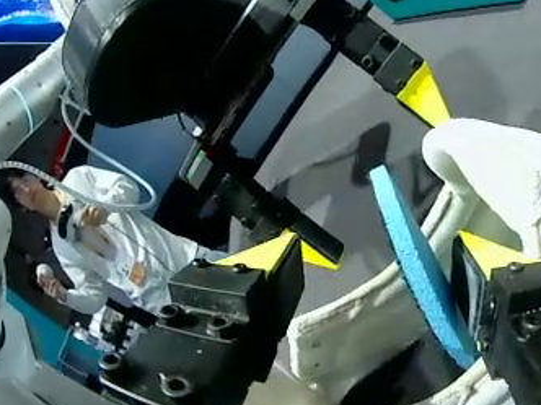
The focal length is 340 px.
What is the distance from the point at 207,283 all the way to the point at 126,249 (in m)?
1.36

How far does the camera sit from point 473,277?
0.265 feet

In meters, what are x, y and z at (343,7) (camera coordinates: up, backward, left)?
(0.086, -0.133, -0.029)

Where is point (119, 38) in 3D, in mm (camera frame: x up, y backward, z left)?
(50, -102, 55)

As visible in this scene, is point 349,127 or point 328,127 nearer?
point 349,127

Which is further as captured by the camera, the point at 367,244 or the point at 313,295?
the point at 313,295

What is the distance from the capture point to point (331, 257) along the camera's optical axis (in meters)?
0.18

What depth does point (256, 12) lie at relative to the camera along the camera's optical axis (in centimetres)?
14.0

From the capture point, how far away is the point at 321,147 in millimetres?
589

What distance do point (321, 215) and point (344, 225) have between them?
7.1cm

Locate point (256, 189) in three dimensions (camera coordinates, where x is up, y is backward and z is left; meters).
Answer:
(0.007, -0.197, 0.008)

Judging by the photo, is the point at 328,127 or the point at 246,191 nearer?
the point at 246,191

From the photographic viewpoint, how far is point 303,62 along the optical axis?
2339mm

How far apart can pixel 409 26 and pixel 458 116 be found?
0.30 m

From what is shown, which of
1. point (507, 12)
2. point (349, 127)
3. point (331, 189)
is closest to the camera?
point (507, 12)

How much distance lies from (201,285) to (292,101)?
262.7 centimetres

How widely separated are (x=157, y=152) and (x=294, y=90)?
3.751ft

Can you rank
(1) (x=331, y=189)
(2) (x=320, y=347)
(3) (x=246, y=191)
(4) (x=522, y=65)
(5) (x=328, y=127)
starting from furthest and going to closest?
(5) (x=328, y=127) > (1) (x=331, y=189) > (4) (x=522, y=65) > (3) (x=246, y=191) > (2) (x=320, y=347)

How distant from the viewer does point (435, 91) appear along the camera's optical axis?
0.13 m

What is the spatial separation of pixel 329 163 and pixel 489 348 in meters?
0.46

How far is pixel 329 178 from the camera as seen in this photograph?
0.49 meters

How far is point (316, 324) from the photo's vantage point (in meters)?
0.15

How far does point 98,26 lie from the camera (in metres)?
0.10
